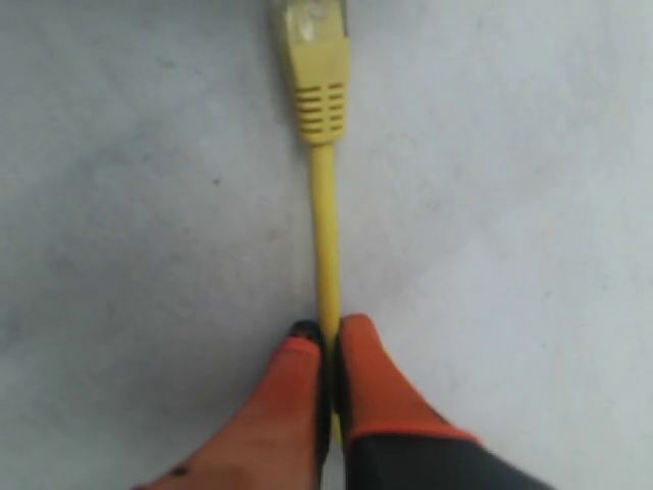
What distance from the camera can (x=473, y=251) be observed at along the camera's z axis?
0.452 feet

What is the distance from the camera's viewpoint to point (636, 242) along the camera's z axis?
16.3 centimetres

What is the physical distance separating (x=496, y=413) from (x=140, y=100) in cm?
13.9

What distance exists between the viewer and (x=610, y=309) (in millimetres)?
168

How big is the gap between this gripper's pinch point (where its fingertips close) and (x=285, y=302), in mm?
19

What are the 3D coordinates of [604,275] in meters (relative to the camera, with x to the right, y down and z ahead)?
(0.089, 0.016, 0.162)

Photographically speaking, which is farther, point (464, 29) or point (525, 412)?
point (525, 412)

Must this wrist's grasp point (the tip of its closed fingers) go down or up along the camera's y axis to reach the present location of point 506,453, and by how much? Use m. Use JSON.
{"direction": "down", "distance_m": 0.043}

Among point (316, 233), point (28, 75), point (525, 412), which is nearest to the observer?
point (28, 75)

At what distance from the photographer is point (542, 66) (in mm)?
129

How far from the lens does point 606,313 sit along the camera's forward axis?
0.550 ft

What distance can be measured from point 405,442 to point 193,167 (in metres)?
0.07

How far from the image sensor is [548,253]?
14.9 centimetres

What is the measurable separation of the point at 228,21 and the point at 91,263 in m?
0.06

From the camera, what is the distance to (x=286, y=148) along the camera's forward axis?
109 millimetres

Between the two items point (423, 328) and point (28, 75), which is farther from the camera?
point (423, 328)

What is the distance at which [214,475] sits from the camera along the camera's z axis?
6.1 cm

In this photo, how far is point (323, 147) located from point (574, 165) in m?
0.08

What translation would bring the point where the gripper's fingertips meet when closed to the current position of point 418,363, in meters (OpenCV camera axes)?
(0.025, 0.006, 0.022)

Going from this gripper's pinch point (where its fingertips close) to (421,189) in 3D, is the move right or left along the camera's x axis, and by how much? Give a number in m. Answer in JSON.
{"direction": "right", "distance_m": 0.023}

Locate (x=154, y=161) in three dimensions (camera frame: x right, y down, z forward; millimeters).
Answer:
(-34, -12, 100)

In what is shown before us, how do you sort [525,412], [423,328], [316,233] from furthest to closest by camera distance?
1. [525,412]
2. [423,328]
3. [316,233]

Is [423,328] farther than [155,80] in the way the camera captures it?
Yes

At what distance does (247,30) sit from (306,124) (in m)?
0.02

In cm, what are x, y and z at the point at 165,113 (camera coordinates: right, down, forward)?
(-3.1, -2.1, 9.8)

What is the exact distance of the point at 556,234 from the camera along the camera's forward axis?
148mm

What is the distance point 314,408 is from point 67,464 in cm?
6.7
